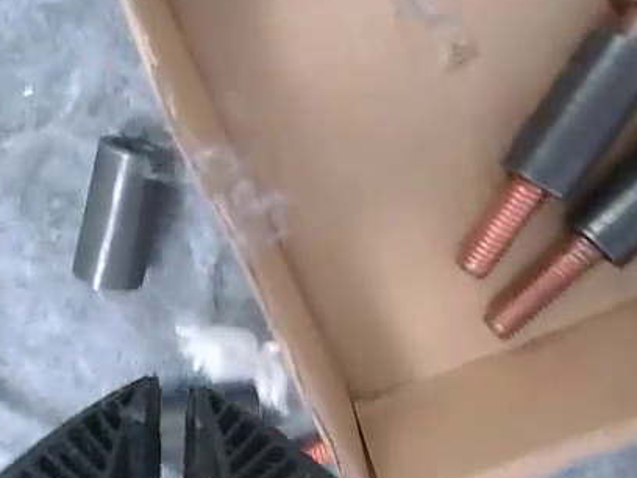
Question: Tell me the width of the sleeve seen at (122, 213) in the real world. [centimeters]
Answer: roughly 1.9 centimetres

Question: please estimate depth for the sleeve seen at (122, 213)
[centimeters]
Answer: Maybe 16.5 centimetres.

Question: Determine the length of the sleeve seen at (122, 213). [centimeters]
Answer: I'd put the sleeve seen at (122, 213) at 3.7 centimetres.

